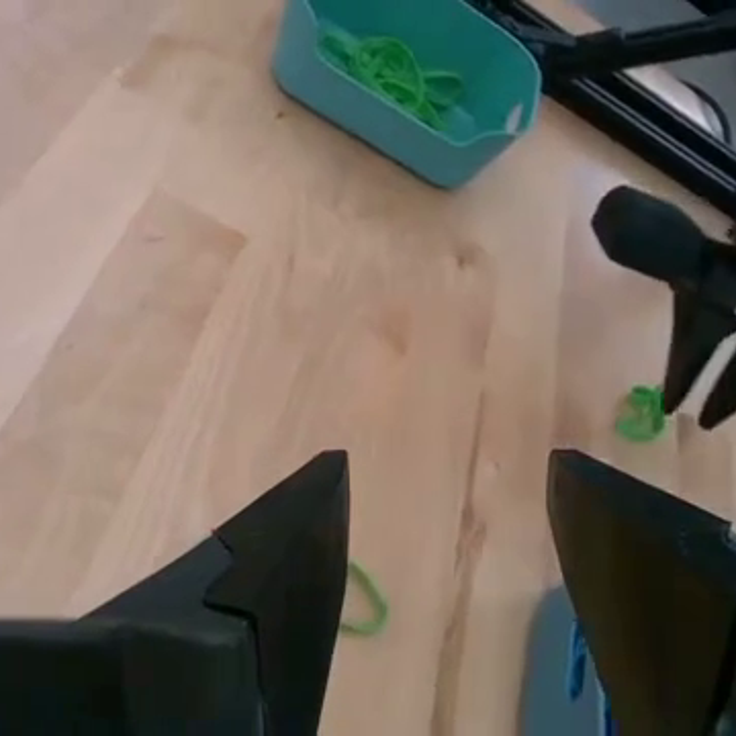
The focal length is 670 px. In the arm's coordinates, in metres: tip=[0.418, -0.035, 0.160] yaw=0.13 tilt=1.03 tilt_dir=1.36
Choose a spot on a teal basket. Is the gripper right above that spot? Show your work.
Teal basket: pixel (461, 43)
Spot straight below the gripper: (194, 662)
Offset right in the picture ≈ 0.094 m
Offset up in the picture ≈ 0.365 m
Picture right, in the arm's axes = (cos(yaw), sin(yaw)) = (cos(0.13), sin(0.13)) = (0.992, 0.130)
Picture up, in the arm's axes = (-sin(yaw), cos(yaw)) = (-0.130, 0.992)
Move = offset right × picture right + offset up × picture up = 0.094 × (0.992, 0.130) + 0.365 × (-0.130, 0.992) = (0.046, 0.374) m
Target = tip + move = (0.418, -0.035) + (0.046, 0.374) = (0.464, 0.339) m
Distance to move = √(0.046² + 0.374²) = 0.377 m
Lined up (within 0.02 m)? 0.377 ≥ 0.02, so no
